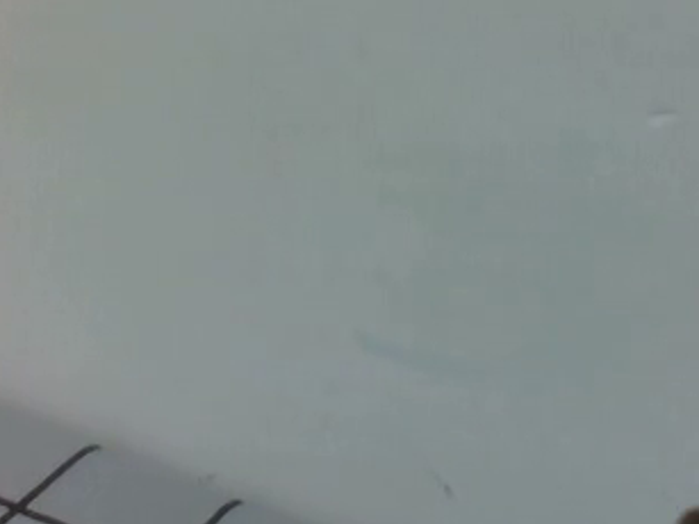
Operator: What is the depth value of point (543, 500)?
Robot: ~31.9 centimeters
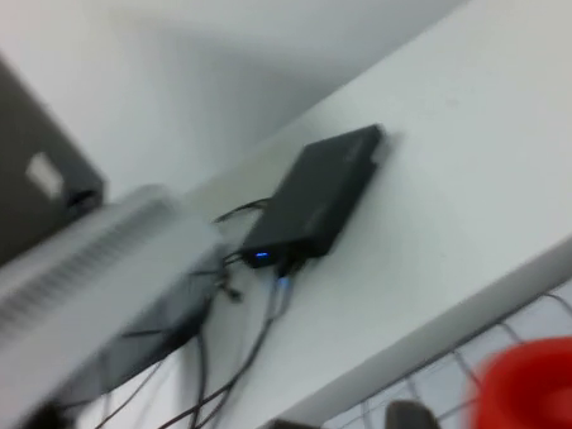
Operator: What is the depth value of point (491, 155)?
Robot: ~74.8 centimeters
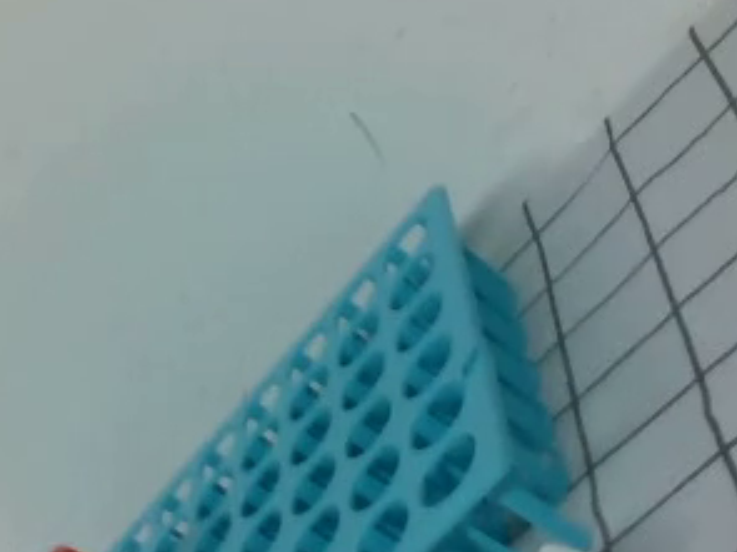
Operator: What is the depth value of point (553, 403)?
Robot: ~50.5 centimeters
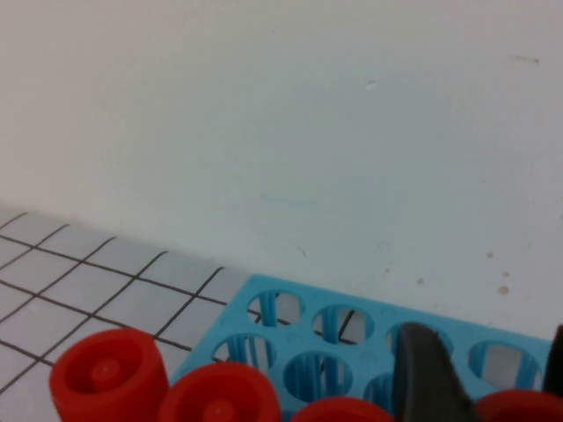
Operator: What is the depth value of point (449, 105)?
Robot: ~23.5 centimeters
